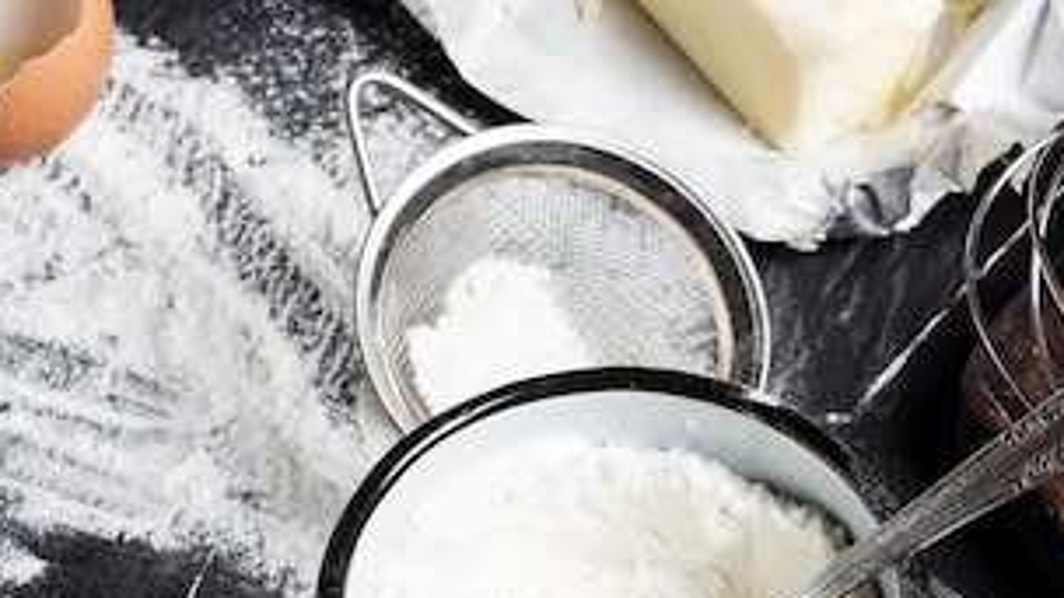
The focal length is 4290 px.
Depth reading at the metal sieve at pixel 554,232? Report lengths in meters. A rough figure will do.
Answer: roughly 0.79 meters
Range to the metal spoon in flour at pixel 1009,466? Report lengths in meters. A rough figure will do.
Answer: roughly 0.63 meters
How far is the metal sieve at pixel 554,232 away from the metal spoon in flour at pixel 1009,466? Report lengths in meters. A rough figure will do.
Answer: roughly 0.18 meters
